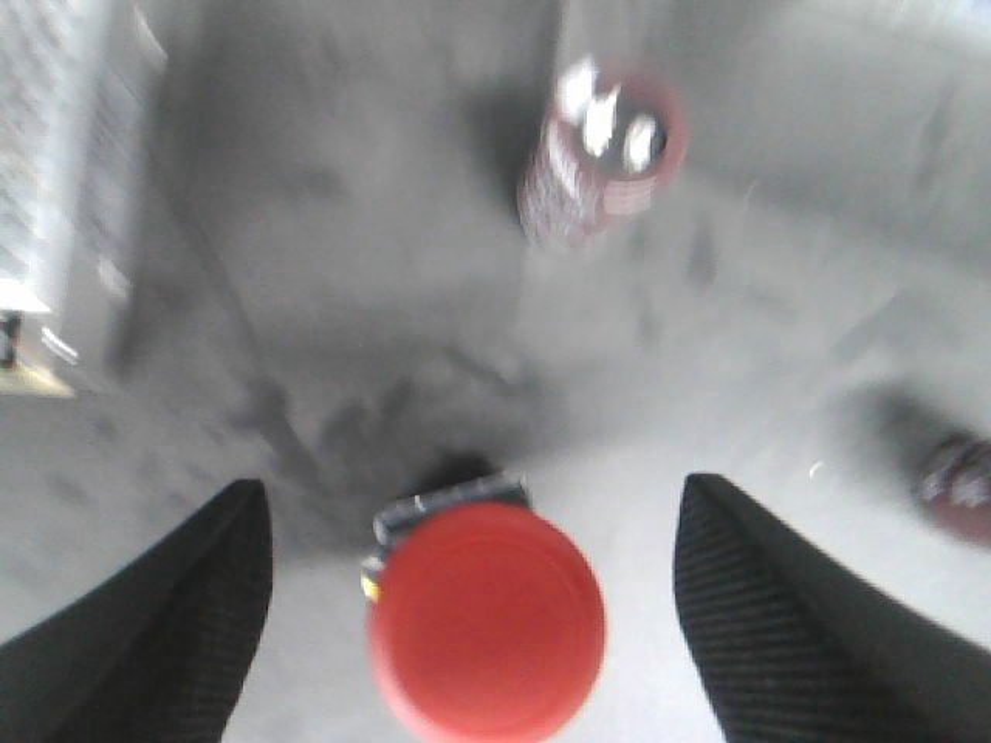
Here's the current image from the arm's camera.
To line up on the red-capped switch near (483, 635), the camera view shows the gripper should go down.
